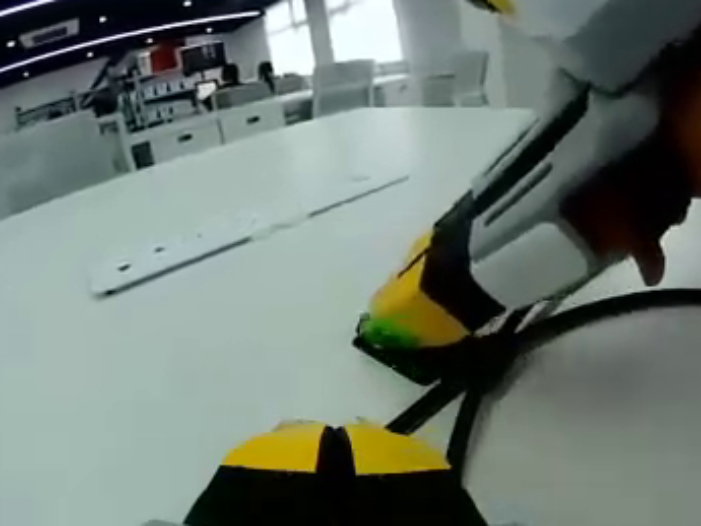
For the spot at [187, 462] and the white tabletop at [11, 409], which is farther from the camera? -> white tabletop at [11, 409]
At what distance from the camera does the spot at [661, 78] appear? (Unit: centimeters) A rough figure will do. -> 8
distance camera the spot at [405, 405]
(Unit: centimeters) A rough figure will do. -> 15
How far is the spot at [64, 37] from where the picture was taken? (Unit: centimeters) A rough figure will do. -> 477
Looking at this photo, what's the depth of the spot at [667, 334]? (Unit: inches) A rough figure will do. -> 6
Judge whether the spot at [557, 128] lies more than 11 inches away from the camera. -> no
